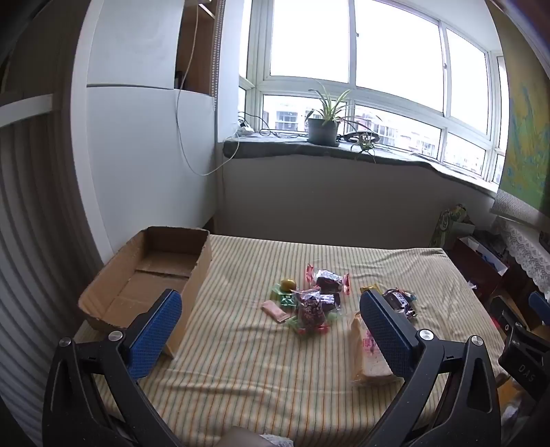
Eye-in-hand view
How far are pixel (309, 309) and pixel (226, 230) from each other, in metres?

Roughly 0.785m.

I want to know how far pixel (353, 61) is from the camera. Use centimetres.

Roughly 111.4cm.

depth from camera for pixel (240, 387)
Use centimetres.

Roughly 20.3cm.

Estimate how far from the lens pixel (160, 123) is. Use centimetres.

Roughly 44.9cm.

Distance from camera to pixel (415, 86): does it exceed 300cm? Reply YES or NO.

NO.

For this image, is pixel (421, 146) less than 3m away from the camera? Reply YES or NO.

YES.

